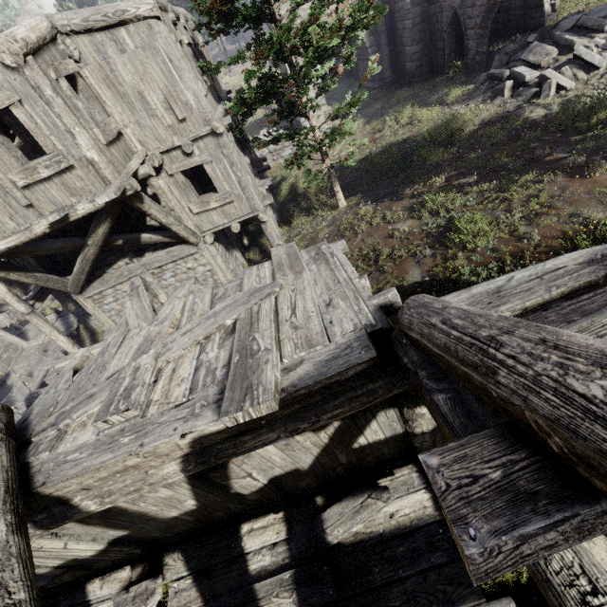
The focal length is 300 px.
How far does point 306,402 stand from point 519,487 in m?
1.88

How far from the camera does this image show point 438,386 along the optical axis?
220cm

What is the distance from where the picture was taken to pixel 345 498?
4.46 metres

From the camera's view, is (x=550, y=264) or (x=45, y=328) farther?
(x=45, y=328)

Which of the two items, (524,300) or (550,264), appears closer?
(524,300)

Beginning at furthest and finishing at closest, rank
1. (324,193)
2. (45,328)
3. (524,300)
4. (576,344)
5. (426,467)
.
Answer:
(324,193) > (45,328) > (524,300) > (426,467) > (576,344)

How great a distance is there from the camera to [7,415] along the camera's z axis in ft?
11.3

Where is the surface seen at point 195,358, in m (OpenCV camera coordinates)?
(-1.25, 0.64, 3.51)

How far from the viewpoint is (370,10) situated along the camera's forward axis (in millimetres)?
8234

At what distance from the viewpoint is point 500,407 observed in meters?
1.35

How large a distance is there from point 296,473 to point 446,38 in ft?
73.9

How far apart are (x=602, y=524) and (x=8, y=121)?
11.9m

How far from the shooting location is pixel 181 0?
35.2m

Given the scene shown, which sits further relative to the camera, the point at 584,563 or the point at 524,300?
the point at 524,300

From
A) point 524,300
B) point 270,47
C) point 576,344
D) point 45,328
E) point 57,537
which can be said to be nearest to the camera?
point 576,344

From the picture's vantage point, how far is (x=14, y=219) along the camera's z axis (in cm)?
705

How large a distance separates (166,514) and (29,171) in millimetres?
7313

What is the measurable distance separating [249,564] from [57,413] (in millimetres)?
3409

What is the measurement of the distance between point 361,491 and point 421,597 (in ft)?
4.08

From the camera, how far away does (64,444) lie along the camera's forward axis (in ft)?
10.2

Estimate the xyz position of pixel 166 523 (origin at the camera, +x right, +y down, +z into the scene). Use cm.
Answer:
(-196, 314, 434)

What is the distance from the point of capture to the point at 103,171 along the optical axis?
668cm

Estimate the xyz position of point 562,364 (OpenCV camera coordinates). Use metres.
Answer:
(0.90, 0.21, 1.05)
